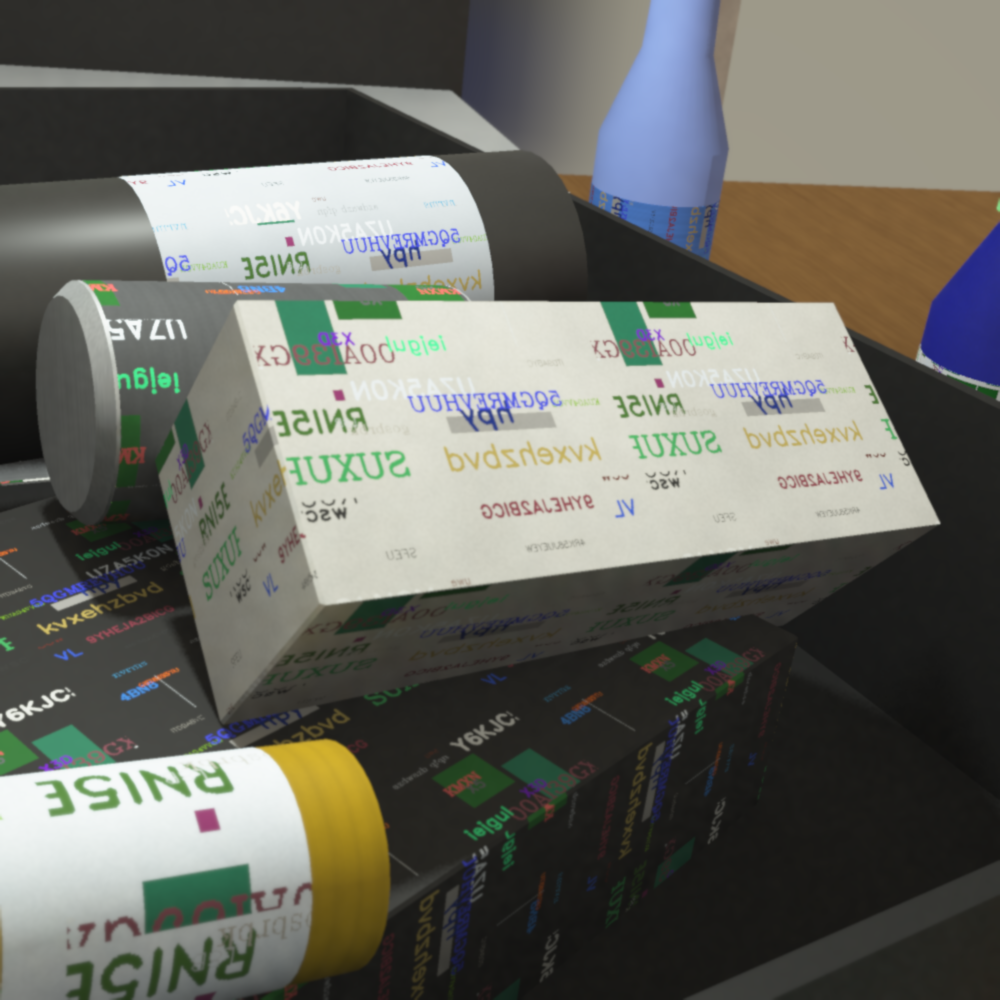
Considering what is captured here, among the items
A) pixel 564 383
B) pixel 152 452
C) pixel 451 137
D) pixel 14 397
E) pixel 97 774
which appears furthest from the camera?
pixel 451 137

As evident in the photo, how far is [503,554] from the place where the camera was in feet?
0.926

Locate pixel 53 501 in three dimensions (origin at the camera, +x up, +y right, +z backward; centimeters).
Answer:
(0.0, -13.4, -39.5)

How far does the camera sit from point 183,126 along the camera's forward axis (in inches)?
27.12

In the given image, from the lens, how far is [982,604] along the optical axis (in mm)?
409

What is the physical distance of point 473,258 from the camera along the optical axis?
0.459m

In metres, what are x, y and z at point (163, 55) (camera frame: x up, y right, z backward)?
(0.444, -0.336, -1.317)

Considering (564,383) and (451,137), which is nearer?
(564,383)

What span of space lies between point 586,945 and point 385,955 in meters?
0.092

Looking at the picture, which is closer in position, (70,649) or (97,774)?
(97,774)

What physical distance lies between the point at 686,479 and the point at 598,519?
1.22 inches

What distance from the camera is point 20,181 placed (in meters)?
0.659

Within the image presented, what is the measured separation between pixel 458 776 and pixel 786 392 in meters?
0.135

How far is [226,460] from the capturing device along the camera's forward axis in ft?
0.959

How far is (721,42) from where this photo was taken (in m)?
2.972

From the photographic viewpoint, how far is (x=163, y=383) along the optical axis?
335mm
